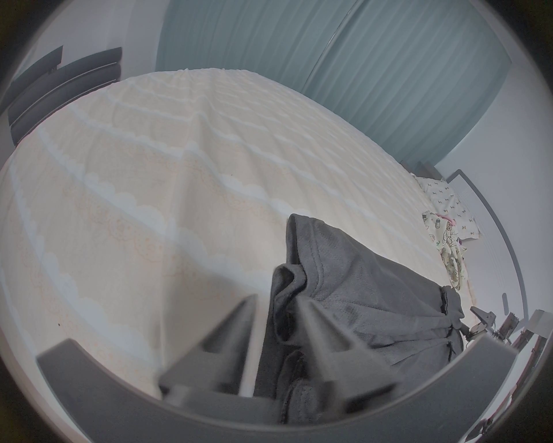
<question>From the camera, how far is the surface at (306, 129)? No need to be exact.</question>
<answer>0.33 m</answer>
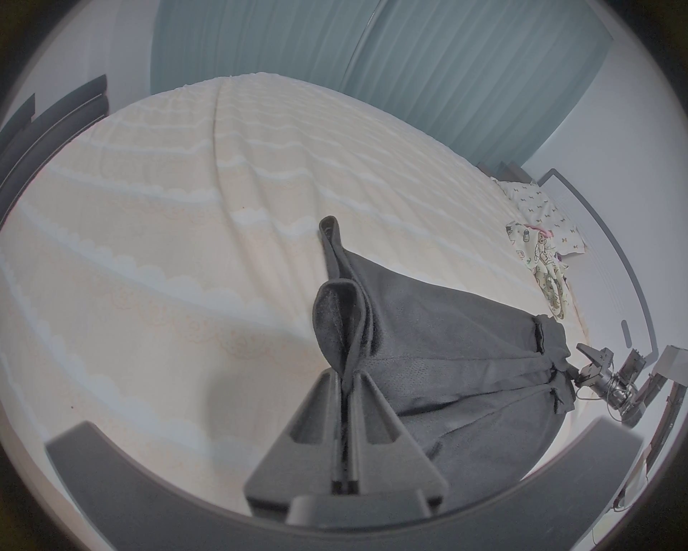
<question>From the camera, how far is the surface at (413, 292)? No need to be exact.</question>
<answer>0.16 m</answer>
